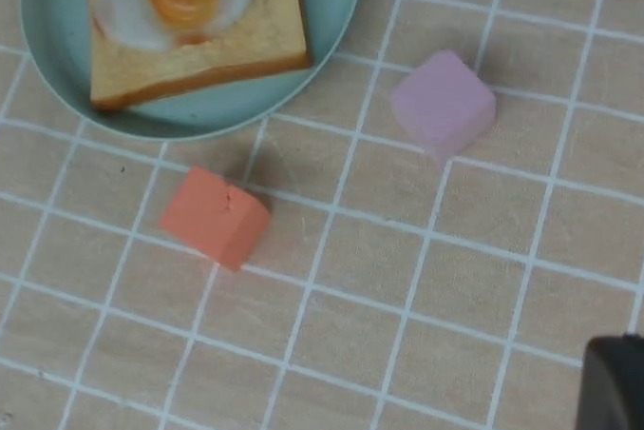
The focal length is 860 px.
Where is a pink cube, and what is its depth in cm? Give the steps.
Position in the image: (442, 100)
Opposite edges: (413, 72), (474, 139)
Apparent size = √((474 - 413)² + (139 - 72)²) = 91 px
Actual size ≈ 4.4 cm
Distance = focal length · actual size / apparent size = 860 · 4.4 / 91 = 41.6 cm
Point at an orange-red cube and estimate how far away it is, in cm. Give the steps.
Position in the image: (214, 217)
Opposite edges: (175, 194), (256, 242)
Apparent size = √((256 - 175)² + (242 - 194)²) = 94 px
Actual size ≈ 4.5 cm
Distance = focal length · actual size / apparent size = 860 · 4.5 / 94 = 41.2 cm
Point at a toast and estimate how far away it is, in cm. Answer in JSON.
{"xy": [255, 50], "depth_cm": 43.4}
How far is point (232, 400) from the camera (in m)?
0.408
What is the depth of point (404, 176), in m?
0.421
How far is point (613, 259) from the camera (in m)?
0.391
